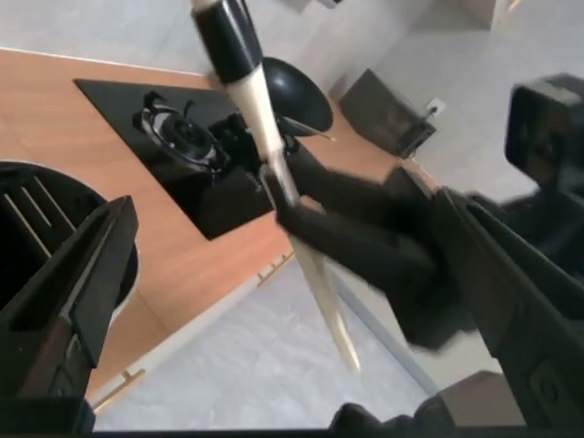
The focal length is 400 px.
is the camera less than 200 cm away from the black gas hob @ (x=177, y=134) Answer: Yes
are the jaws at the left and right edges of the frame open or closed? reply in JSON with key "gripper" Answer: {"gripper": "open"}
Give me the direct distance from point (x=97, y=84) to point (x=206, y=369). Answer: Approximately 110.5 cm
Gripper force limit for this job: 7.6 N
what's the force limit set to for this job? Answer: The gripper force limit is set to 7.6 N.
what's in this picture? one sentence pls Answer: A tilted view of a wooden counter with a black gas hob, a dark wok and a black round vessel, while a blurry dark gripper-like part is at a long pale stick in front.
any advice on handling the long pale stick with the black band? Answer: Grip it firmly around the shaft and keep its ends clear of nearby objects, since it's long and thin.
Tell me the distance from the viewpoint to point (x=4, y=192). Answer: Approximately 24.3 cm
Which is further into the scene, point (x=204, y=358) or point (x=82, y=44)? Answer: Point (x=204, y=358)
